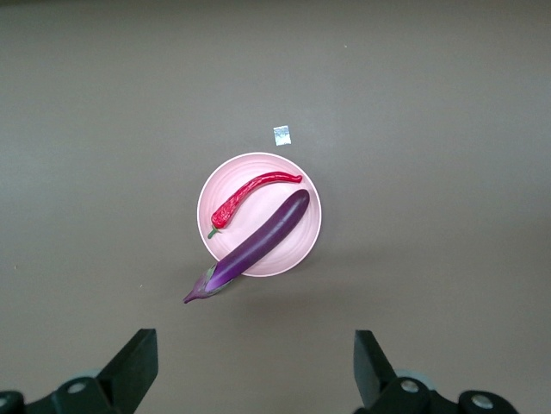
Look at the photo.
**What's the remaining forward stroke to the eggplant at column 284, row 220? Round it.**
About 0.34 metres

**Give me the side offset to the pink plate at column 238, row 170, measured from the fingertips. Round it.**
0.05 metres to the left

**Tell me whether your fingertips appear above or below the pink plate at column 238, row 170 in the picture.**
Below

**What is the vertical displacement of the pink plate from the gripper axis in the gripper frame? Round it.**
0.09 metres up

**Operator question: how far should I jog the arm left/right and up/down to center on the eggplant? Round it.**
0.02 metres to the right / 0.02 metres up

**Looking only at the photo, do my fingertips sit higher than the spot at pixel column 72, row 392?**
Yes

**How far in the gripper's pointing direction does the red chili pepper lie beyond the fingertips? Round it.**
About 0.37 metres

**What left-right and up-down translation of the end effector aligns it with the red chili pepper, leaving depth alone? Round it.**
0.08 metres to the left / 0.02 metres up

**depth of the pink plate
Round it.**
About 0.54 metres

